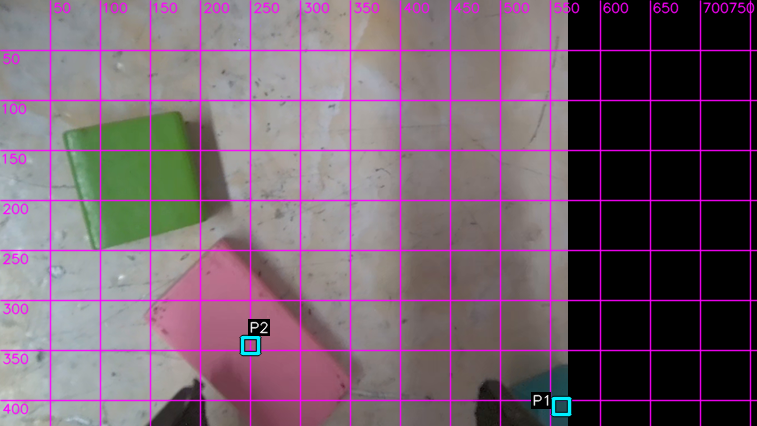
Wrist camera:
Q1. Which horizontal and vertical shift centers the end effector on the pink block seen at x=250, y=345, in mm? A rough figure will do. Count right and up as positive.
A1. (-25, 4)

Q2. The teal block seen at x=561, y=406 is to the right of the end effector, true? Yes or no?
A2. yes

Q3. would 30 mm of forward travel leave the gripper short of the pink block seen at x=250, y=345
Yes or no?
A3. no

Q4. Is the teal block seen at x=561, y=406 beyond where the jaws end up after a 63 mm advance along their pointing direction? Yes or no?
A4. no

